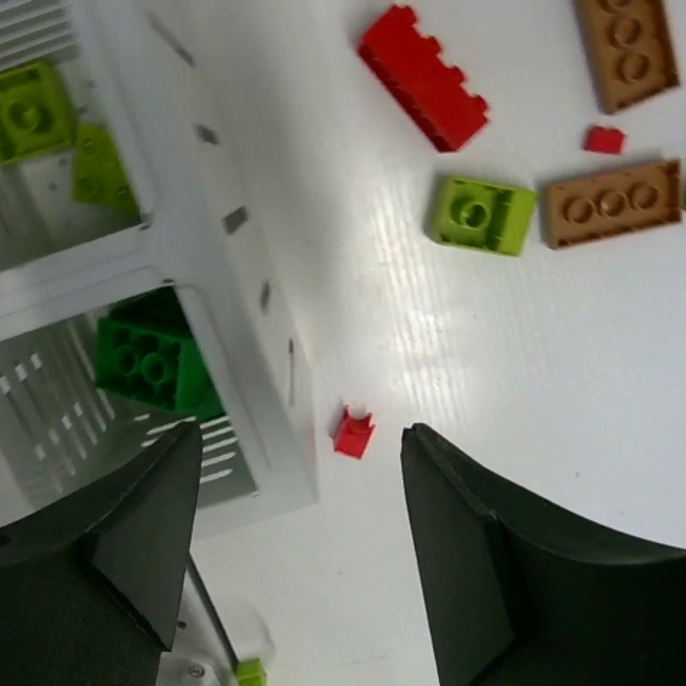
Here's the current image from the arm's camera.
Operator: Given a maximum fingertip travel of 75 mm, is the lime brick at x=479, y=215 within reach of the gripper?
Robot: nope
Operator: For a robot that picked up the green brick at x=22, y=106, which way would it carry it to reach the lime brick at x=479, y=215, left or right in the frame?
Robot: right
Operator: Vertically in the frame, which direction is the green brick at x=22, y=106 from the lime brick at x=479, y=215: down or up?
Robot: up
